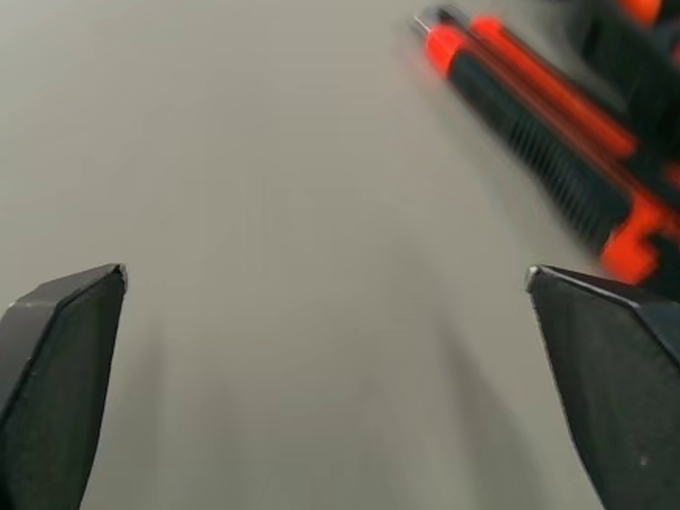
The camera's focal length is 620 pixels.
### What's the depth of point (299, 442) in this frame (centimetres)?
12.7

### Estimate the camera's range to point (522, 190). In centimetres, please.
18.3

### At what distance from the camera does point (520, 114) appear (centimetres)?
18.7

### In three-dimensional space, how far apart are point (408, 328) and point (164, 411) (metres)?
0.059

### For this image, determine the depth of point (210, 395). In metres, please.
0.129

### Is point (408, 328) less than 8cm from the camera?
No

